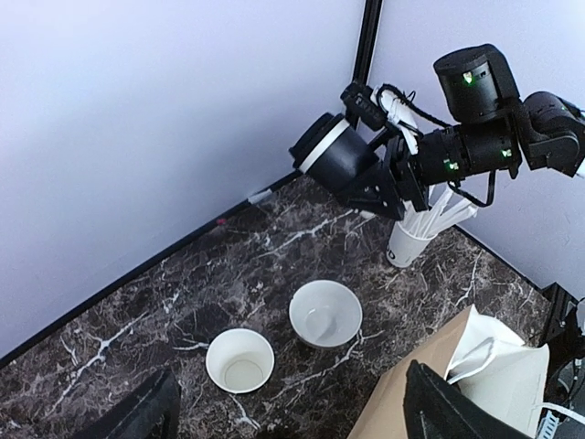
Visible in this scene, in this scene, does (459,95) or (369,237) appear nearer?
(459,95)

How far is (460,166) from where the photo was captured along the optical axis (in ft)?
0.913

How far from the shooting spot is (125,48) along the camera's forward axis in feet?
1.132

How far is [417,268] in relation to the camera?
0.614 m

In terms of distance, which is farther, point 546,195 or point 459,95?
point 546,195

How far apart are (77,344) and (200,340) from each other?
238 mm

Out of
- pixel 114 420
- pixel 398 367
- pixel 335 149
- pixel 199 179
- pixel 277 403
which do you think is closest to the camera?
pixel 114 420

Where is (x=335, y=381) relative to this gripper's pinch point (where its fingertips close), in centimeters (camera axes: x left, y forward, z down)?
(-8.0, 36.3, 20.5)

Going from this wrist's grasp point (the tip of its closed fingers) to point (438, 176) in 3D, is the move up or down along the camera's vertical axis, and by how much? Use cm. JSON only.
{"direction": "up", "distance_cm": 9.9}

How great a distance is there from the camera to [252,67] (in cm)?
52.6

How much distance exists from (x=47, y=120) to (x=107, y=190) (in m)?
0.161

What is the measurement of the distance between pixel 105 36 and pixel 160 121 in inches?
6.69

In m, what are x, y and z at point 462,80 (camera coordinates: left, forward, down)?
(-0.155, 0.224, -0.122)

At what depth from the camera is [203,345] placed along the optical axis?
1.593ft

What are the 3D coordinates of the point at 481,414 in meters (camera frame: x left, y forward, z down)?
(-0.047, 0.055, 0.047)

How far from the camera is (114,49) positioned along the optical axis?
33.4 cm

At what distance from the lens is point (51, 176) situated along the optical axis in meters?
0.364

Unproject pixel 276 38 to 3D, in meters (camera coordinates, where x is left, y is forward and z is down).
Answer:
(0.016, 0.521, -0.340)

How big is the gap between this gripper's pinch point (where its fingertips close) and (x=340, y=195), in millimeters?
273

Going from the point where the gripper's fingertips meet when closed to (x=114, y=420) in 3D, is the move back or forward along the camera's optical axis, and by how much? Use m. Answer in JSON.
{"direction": "back", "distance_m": 0.034}

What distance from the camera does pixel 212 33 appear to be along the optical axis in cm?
42.7

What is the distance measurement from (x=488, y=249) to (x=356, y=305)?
0.430 m

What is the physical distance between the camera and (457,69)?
221 mm

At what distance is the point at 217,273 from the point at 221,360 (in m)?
0.218

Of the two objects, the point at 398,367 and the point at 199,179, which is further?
the point at 199,179

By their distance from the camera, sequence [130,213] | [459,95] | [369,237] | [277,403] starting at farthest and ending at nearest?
[369,237]
[130,213]
[277,403]
[459,95]

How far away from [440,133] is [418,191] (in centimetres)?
6.6
